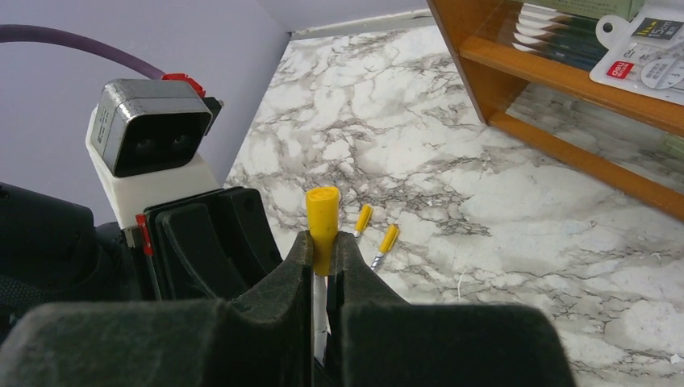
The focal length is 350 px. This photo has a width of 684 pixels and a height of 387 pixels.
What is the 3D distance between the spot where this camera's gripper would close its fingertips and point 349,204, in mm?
400

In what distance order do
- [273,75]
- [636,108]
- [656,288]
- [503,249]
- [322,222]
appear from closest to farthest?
[322,222], [636,108], [656,288], [503,249], [273,75]

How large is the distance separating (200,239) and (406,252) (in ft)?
1.132

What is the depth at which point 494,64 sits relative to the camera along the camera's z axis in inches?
12.60

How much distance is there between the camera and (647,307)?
1.058 ft

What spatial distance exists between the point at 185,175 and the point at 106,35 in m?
0.560

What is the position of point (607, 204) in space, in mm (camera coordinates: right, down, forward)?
(279, 9, 367)

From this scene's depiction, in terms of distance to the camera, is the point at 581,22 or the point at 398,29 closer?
the point at 581,22

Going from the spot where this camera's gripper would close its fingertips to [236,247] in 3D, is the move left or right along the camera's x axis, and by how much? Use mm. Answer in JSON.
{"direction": "left", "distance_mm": 50}

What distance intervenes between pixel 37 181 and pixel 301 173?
414mm

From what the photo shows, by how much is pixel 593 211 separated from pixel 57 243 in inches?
18.20

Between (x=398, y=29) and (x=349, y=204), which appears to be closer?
(x=349, y=204)

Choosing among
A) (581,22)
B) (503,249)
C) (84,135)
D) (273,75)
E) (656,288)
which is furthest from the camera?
(273,75)

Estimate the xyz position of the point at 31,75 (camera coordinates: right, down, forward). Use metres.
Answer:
(-0.467, -0.180, 0.515)

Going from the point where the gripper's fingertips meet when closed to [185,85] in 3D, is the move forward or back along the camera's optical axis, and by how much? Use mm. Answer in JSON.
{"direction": "forward", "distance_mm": 20}

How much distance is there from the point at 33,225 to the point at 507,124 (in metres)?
0.456

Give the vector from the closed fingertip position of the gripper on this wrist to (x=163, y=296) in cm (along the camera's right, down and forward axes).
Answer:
(-8.0, 3.0, 1.7)

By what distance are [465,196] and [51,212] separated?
0.413 m

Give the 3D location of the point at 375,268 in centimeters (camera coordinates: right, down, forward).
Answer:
(4.2, 9.9, 48.2)

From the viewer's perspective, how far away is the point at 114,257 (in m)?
0.211

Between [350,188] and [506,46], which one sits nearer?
[506,46]

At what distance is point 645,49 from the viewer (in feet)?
0.832

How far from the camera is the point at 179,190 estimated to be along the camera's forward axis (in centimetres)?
18.3

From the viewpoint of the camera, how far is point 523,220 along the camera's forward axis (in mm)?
406

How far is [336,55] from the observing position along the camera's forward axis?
0.696 metres

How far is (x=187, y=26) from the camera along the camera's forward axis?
0.674m

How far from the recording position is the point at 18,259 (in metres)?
0.177
